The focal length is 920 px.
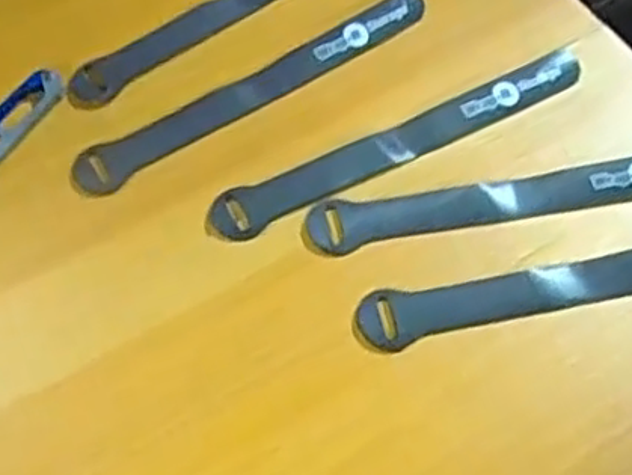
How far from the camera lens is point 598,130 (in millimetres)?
450

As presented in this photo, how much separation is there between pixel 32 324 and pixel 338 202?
146 millimetres

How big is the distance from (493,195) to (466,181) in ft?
0.047

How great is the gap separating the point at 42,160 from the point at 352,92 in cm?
15.3

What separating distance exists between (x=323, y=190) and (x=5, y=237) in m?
0.147

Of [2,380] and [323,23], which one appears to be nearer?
[2,380]

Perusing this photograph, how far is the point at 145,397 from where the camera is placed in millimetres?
372

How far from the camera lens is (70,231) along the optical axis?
0.406m

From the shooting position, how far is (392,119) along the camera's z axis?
1.448 ft

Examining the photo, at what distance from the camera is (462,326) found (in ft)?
1.314

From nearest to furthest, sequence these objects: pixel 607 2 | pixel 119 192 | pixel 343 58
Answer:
pixel 119 192
pixel 343 58
pixel 607 2

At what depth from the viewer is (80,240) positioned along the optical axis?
1.326ft

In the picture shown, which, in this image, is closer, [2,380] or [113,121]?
[2,380]

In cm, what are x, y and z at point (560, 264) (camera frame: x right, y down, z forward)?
(10.6, 1.2, 40.9)

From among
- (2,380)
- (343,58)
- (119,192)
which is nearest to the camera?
(2,380)

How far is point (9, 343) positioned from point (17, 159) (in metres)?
0.094

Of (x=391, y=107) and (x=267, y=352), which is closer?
(x=267, y=352)

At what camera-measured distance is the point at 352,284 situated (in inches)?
15.85

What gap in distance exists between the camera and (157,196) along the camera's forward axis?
41.9cm

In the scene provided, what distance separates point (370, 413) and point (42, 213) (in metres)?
0.171

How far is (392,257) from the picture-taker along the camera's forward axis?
0.408m

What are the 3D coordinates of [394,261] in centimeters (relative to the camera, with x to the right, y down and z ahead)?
(3.4, 1.0, 40.7)

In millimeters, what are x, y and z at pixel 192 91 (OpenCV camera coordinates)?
(-61, -72, 445)
